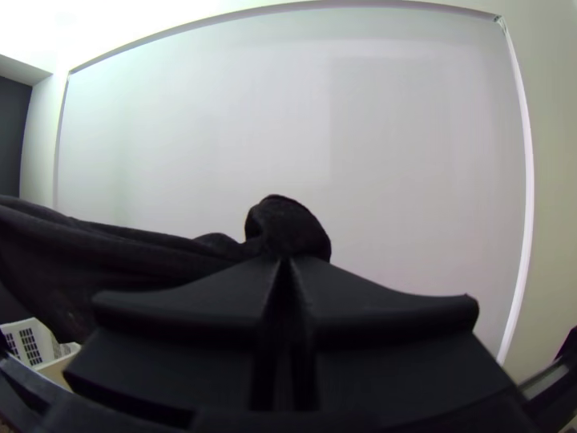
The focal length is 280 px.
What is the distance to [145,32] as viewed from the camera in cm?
76.2

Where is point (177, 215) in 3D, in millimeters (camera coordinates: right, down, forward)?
(-346, 2, 815)

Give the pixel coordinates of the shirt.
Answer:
(288, 228)

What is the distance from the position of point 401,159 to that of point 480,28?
1.765 feet

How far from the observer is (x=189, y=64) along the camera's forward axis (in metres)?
0.75

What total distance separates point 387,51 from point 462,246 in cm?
58.4

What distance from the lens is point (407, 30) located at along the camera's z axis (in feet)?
1.98

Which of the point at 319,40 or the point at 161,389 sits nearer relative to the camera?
the point at 161,389

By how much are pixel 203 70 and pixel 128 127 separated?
1.130 ft

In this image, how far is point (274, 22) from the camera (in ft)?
2.21

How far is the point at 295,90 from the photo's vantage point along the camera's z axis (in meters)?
0.69

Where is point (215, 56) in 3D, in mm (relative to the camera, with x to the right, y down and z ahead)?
(-227, -488, 726)

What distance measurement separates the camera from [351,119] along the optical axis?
677mm

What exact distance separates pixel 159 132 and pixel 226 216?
0.36 metres

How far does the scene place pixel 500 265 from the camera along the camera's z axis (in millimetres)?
638

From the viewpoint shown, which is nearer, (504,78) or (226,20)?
(504,78)

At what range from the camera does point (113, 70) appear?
2.666ft

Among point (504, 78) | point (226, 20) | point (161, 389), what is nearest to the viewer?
point (161, 389)
